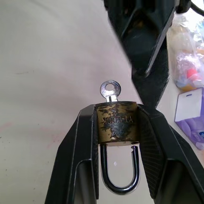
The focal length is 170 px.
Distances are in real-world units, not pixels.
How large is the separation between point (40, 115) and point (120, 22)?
13.1 cm

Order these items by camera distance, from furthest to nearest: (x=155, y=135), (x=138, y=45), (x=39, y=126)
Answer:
1. (x=39, y=126)
2. (x=138, y=45)
3. (x=155, y=135)

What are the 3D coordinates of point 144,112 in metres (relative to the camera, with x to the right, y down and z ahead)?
(0.021, 0.005, 0.086)

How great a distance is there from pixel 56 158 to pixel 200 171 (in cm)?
5.0

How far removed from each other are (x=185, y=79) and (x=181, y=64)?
4.1cm

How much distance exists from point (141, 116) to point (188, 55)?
1.293ft

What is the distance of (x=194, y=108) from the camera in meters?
0.34

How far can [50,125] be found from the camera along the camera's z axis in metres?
0.18

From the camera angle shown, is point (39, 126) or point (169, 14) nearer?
point (169, 14)

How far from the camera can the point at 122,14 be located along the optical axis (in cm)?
8.7

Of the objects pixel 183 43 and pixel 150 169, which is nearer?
pixel 150 169

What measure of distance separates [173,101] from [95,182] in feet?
1.20

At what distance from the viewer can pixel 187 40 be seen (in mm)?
452

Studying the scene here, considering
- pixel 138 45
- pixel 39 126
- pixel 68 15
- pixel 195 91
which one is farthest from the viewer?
pixel 195 91

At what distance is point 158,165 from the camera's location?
6.3 cm

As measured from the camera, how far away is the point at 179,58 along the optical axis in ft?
1.34

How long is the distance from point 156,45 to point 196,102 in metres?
0.31

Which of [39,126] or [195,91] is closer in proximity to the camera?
[39,126]

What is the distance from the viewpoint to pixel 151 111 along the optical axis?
0.276 ft

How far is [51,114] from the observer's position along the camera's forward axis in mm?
187

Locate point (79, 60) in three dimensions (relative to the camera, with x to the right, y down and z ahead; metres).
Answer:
(-0.033, -0.060, 0.242)

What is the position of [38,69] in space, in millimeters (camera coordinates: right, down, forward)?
(-75, -38, 195)

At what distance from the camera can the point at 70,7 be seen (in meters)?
0.27
